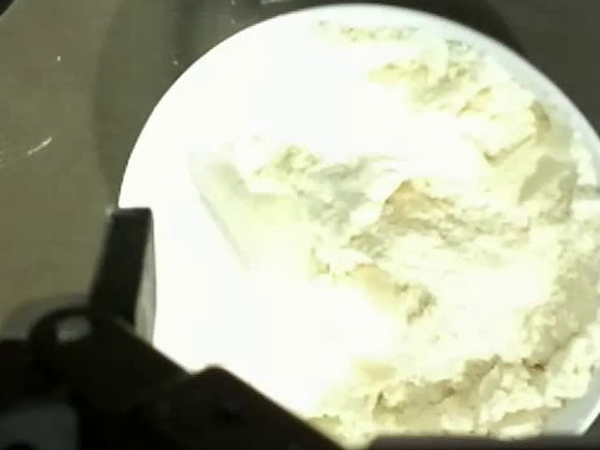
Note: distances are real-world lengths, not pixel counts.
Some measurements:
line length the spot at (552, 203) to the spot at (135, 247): 0.169 m
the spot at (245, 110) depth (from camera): 0.286 m
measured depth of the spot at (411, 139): 0.279 m
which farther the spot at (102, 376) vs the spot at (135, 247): The spot at (135, 247)
